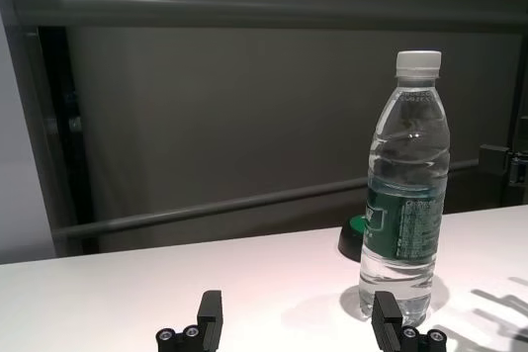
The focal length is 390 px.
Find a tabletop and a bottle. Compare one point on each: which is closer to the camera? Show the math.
Tabletop: pixel (82, 325), depth: about 33.5 cm
Bottle: pixel (405, 193), depth: about 28.2 cm
Depths: 28.2 < 33.5
Closer to the camera: bottle
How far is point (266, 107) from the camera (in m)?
0.910
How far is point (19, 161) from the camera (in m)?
0.434
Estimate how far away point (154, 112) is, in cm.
81.5
